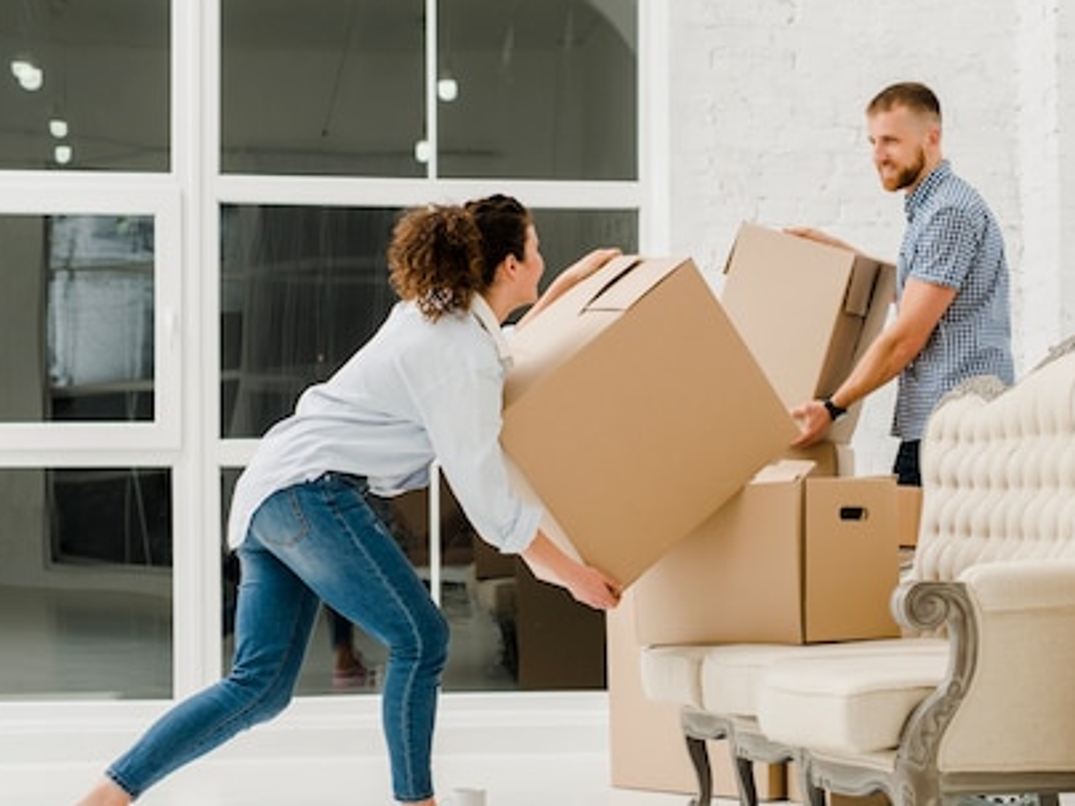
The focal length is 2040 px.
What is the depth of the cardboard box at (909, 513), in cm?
440.6
